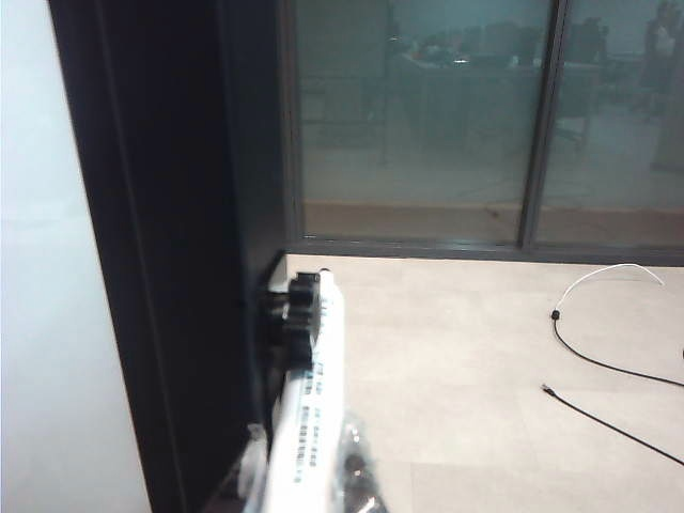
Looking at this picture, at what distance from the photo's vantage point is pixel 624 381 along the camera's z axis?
1.474 metres

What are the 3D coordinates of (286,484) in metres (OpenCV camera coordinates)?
(-0.010, 0.038, 0.082)

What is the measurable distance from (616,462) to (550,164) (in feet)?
3.920

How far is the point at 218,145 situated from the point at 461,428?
1.334 metres

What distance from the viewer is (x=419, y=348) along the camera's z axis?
1611 mm

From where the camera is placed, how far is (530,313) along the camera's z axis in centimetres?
182.4

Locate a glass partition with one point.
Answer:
(428,128)

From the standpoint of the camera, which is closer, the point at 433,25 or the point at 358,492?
the point at 358,492

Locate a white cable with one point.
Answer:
[596,271]

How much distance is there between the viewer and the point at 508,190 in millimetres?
2035

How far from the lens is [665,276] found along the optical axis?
2.130 metres

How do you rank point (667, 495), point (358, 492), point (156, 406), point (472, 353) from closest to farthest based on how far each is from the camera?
point (358, 492)
point (156, 406)
point (667, 495)
point (472, 353)

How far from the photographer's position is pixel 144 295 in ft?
0.314

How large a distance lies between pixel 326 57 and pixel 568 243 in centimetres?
127.9

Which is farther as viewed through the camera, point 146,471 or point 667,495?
point 667,495

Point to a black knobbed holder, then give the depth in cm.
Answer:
(290, 312), 10.5 cm

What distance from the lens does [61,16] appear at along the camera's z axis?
0.265 ft

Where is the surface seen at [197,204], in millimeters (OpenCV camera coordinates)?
(-26, -9, 85)

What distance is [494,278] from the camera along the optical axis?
2.084 metres

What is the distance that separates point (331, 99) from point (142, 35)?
6.301 feet
